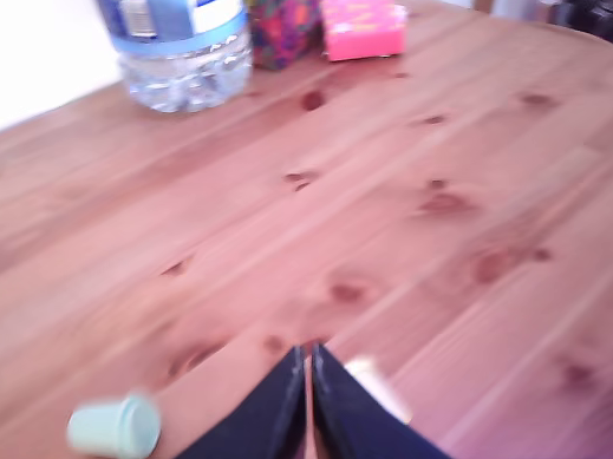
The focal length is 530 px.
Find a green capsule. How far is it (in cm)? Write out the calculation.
Position in the image: (117, 430)
Endpoints: (66, 428), (160, 428)
Size in pixels = 160 - 66 = 94 px
Physical size: about 5.2 cm
Depth = focal length * physical size / size in pixels = 530 * 5.2 / 94 = 29.3 cm
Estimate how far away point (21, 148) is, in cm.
57.0
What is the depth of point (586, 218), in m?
0.420
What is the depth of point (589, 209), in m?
0.428
